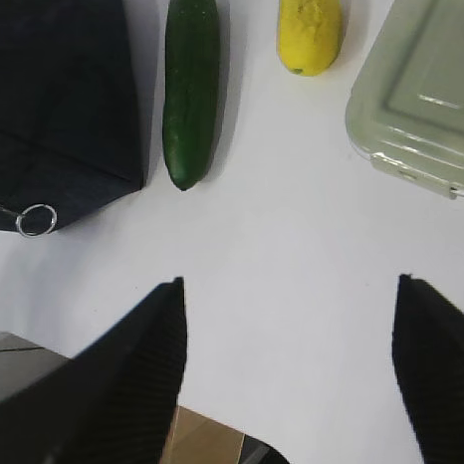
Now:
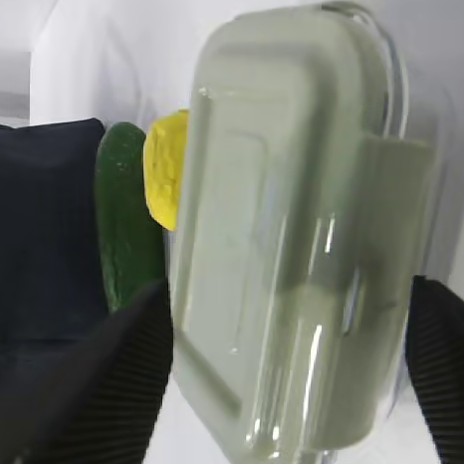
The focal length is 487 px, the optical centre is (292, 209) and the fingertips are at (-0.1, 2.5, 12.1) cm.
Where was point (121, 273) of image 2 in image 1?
[193, 104]
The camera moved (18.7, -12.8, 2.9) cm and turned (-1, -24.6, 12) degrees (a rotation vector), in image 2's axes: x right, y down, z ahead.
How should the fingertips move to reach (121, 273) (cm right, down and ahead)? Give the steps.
In image 1: (193, 104)
Lens distortion: small
Corrected for the turn = (193, 104) rotated by (1, 24.6, -12) degrees = (383, 96)
Shift in x = 383 - 121 = 262 px
Pixels from centre = 383 - 292 = 91 px
Depth = (focal length * move right - pixels from centre * move ahead) / shift = (487 * 18.7 - 91 * 2.9) / 262 = (9106.9 - 263.9) / 262 = 8843 / 262 = 33.8 cm
Right of the camera ~ -11.7 cm
Down from the camera ~ 4.4 cm
From the fingertips = (right, down, depth) - fingertips = (-11.7, 4.4, 33.8) - (-0.1, 2.5, 12.1) = (-11.6, 1.9, 21.7) cm
Is that point where the fingertips would close? no
